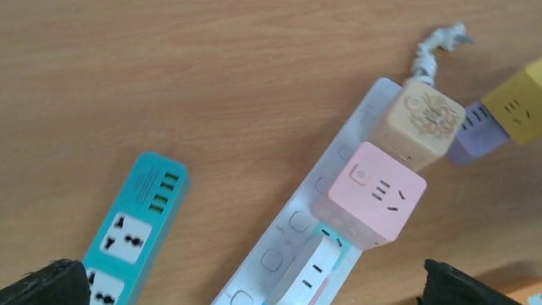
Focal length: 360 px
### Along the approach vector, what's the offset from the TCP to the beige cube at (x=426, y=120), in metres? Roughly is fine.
0.20 m.

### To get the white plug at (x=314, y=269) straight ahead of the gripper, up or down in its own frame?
Down.

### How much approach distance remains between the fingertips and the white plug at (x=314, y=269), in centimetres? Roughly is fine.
11 cm.

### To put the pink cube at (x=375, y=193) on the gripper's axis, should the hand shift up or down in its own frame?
Down.

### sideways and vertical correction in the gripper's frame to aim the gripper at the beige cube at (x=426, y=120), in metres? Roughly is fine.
Right: 0.14 m; down: 0.03 m.

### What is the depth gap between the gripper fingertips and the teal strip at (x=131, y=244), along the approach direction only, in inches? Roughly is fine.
6 in.

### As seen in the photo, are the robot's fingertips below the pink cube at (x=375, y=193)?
Yes.

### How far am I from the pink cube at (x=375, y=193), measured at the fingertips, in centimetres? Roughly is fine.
19 cm.

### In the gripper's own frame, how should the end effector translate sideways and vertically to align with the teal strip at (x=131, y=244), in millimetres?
Left: 102 mm; down: 124 mm.

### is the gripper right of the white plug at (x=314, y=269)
No.

